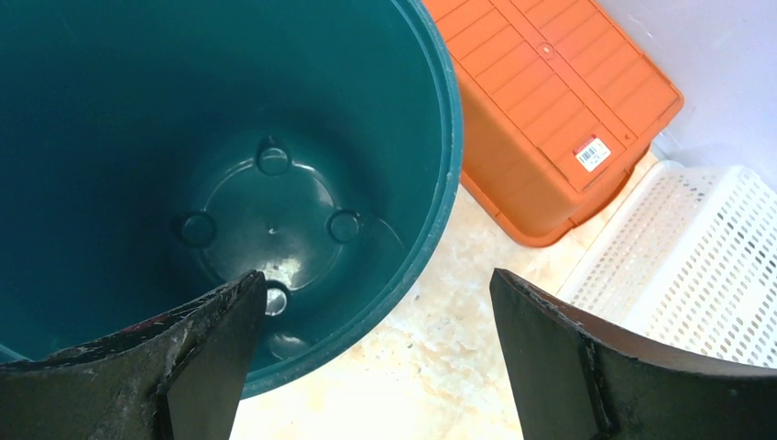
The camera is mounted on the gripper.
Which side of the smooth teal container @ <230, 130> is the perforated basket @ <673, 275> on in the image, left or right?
right
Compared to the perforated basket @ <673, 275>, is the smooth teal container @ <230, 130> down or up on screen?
up
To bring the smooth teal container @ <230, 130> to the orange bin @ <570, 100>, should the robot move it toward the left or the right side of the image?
right
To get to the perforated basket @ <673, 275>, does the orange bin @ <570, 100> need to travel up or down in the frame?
down
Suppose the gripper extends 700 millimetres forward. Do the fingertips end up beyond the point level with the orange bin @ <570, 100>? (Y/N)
Y
